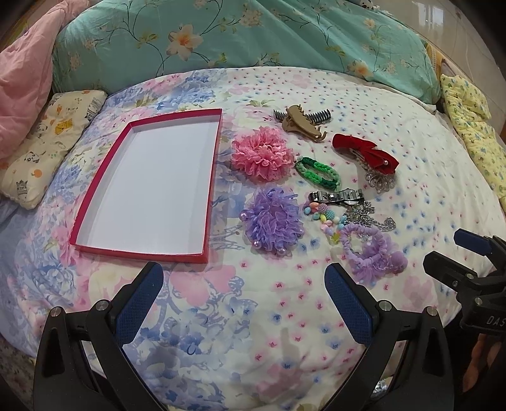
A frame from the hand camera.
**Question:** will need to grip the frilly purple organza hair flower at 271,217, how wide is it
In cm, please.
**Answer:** It measures about 6.7 centimetres.

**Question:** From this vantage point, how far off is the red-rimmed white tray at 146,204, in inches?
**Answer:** 10.1 inches or so.

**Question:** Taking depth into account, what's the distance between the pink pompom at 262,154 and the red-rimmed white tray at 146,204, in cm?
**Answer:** 18.0 centimetres or so.

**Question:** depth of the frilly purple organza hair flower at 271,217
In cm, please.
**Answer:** 21.7 centimetres.

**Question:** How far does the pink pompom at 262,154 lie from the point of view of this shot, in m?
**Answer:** About 0.260 metres from the camera.

